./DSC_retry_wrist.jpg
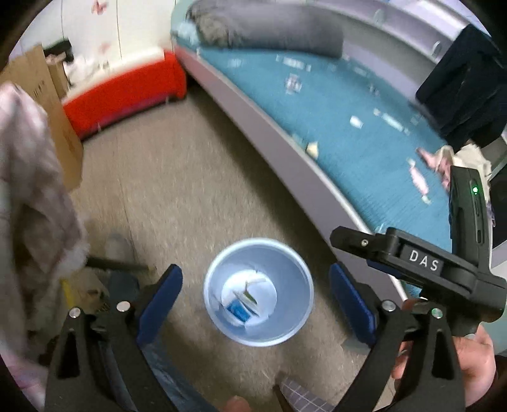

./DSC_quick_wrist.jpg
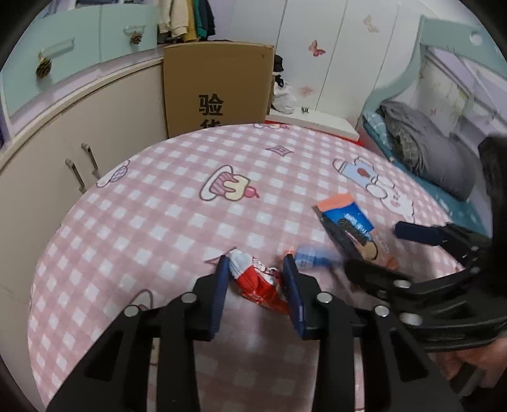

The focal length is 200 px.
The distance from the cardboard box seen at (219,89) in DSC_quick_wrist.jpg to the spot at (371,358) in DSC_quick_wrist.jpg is thirty-three inches.
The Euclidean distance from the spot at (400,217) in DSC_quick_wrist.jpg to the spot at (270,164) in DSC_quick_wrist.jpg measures seven inches.
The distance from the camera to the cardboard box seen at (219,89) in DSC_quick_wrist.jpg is twenty-six inches.
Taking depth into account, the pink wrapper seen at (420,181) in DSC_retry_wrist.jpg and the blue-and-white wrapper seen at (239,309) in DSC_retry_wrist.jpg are twenty-seven inches apart.
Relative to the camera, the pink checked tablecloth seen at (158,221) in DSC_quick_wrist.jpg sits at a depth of six inches.
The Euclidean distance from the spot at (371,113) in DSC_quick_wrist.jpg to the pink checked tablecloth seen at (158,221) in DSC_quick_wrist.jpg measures sixty-four inches.
